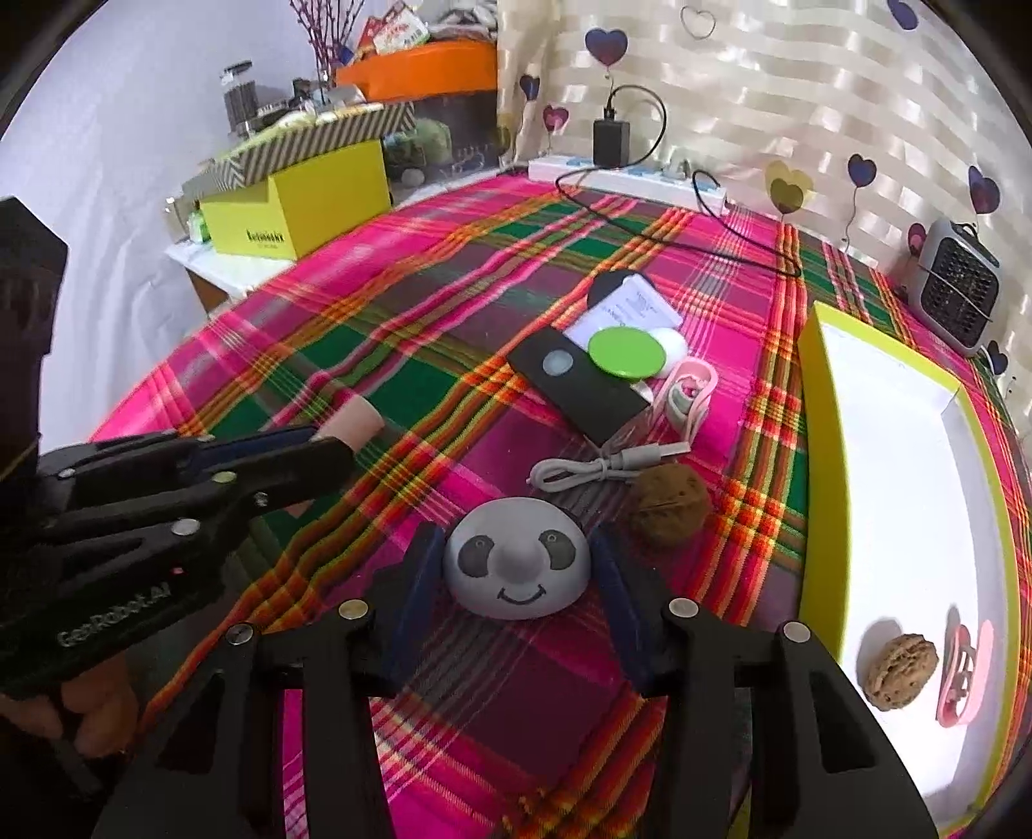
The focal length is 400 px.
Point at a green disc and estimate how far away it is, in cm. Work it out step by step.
Position in the image: (621, 350)
Edge pixels: (589, 340), (663, 364)
Apparent size = √((663 − 589)² + (364 − 340)²) = 78 px
Real size ≈ 3.3 cm
Distance from the camera = focal length × real size ÷ apparent size = 400 × 3.3 ÷ 78 = 16.9 cm
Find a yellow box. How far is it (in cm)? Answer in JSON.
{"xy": [284, 217], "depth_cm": 29.1}
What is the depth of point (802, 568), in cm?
11.9
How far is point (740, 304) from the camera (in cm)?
23.7
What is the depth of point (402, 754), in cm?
8.9
